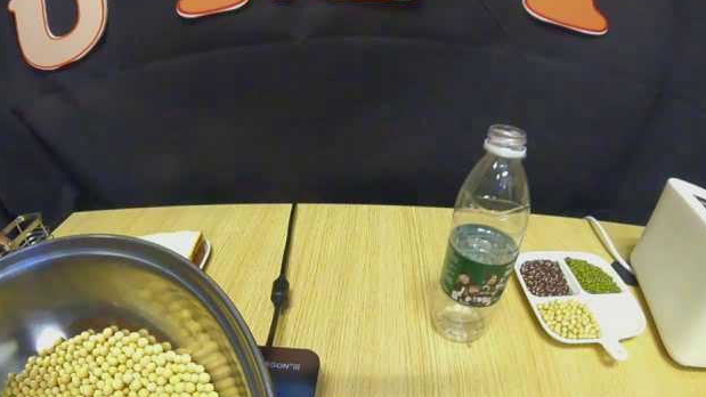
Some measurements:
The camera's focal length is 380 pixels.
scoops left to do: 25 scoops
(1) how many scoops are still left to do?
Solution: 25 scoops left
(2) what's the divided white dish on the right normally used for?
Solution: it's normally used for keeping small portions of different foods apart.
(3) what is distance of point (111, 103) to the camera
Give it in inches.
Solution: 21.8 inches
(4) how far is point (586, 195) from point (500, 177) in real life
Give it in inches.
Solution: 20.7 inches
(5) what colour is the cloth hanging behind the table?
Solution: the cloth behind the table is black.
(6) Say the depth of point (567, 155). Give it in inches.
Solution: 24.3 inches
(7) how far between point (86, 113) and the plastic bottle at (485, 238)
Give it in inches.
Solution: 26.2 inches
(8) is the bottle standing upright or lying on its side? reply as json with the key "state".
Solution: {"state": "upright"}
